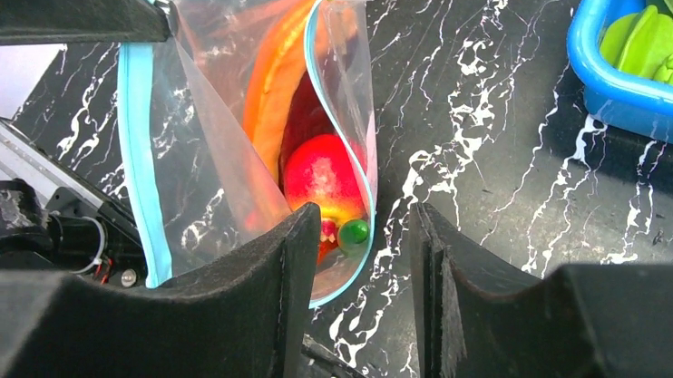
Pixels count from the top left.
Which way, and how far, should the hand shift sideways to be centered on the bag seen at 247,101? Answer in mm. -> left 83 mm
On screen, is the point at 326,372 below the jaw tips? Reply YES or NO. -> YES
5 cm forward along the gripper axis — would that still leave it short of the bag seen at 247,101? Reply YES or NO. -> YES
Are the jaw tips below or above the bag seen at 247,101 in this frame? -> below
